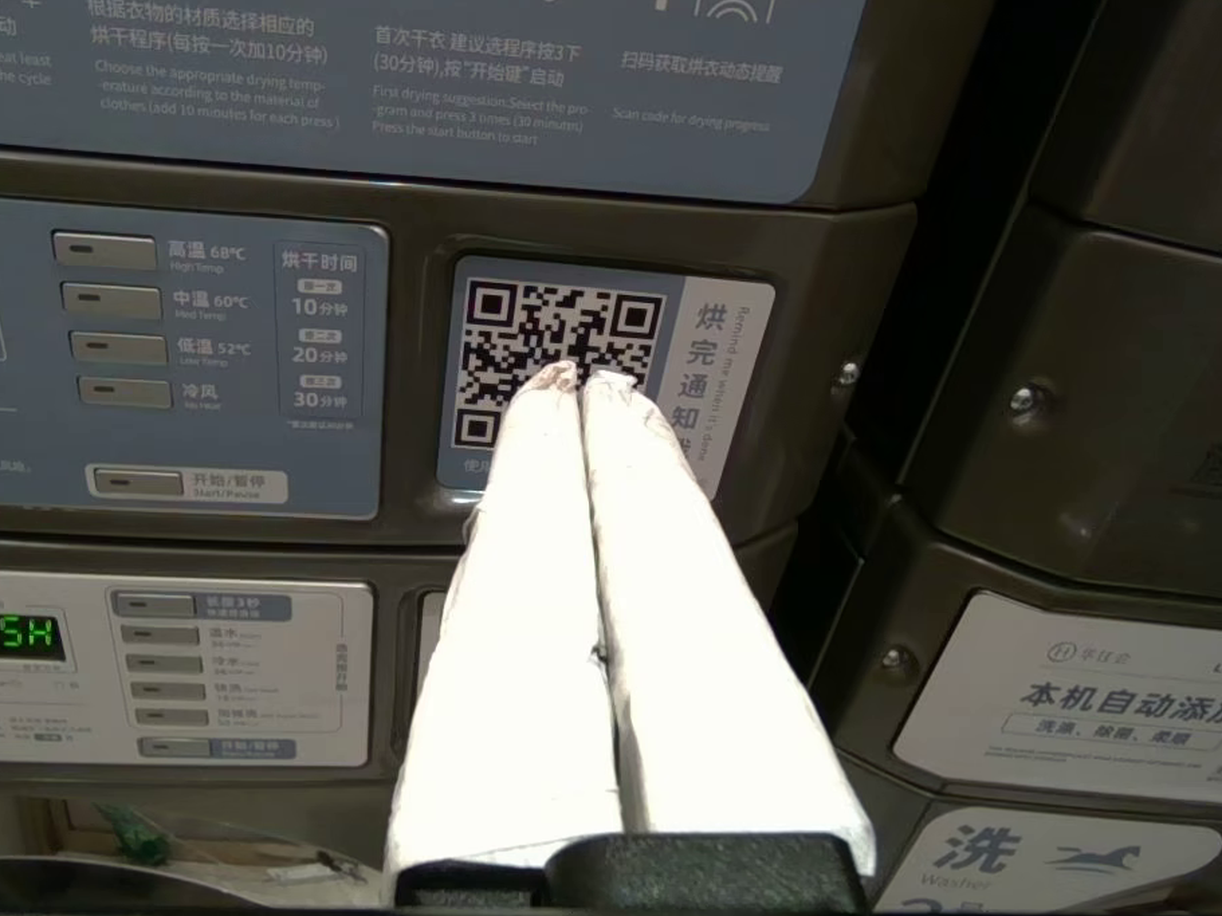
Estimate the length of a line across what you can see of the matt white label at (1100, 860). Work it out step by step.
True span ≈ 15.1 cm
Edge pixels: (905, 859), (1209, 862)
Span in the image = √((1209 - 905)² + (862 - 859)²) = 304 px
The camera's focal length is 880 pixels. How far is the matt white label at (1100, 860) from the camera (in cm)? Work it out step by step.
Distance from the camera = focal length × true span / span in the image = 880 × 15.1 / 304 = 43.7 cm
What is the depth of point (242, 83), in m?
0.225
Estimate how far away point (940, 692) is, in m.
0.390
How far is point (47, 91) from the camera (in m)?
0.224
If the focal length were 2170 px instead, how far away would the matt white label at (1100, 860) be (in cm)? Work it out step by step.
Distance from the camera = focal length × true span / span in the image = 2170 × 15.1 / 304 = 107.8 cm
